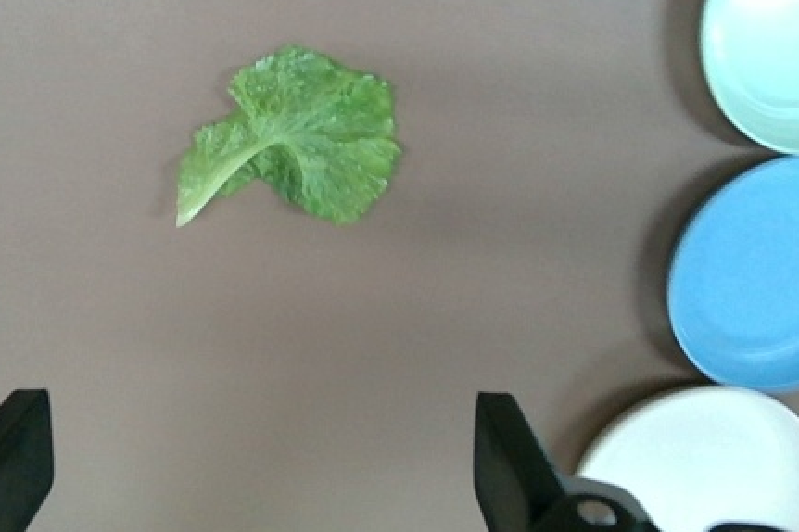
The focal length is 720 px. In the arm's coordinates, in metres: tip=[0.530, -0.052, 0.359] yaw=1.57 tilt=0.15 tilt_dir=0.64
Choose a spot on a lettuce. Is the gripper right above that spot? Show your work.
Lettuce: at (308, 130)
Going straight down, the gripper lands at: (247, 148)
Offset right in the picture ≈ 0.043 m
Offset up in the picture ≈ 0.010 m
Picture right, in the arm's axes = (cos(yaw), sin(yaw)) = (cos(1.57), sin(1.57)) = (0.001, 1.000)
Picture up, in the arm's axes = (-sin(yaw), cos(yaw)) = (-1.000, 0.001)
Move = offset right × picture right + offset up × picture up = 0.043 × (0.001, 1.000) + 0.010 × (-1.000, 0.001) = (-0.010, 0.043) m
Target = tip + move = (0.530, -0.052) + (-0.010, 0.043) = (0.520, -0.009) m
Length of the move = √((-0.010)² + 0.043²) = 0.044 m
Lined up (within 0.02 m)? 0.044 ≥ 0.02, so no
